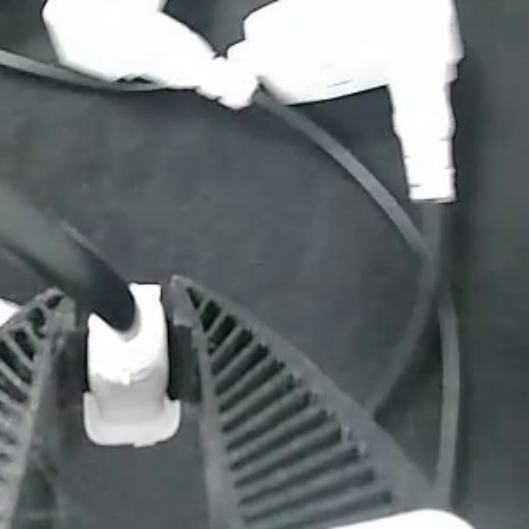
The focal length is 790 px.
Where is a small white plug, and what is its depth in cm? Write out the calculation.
Pixel: (130, 411)
Edge pixels: (88, 365), (168, 365)
Size in pixels = 168 − 88 = 80 px
True size ≈ 1.2 cm
Depth = focal length × true size / size in pixels = 790 × 1.2 / 80 = 11.8 cm
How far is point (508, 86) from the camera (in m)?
0.214
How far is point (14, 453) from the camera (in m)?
0.092
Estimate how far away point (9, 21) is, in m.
0.248
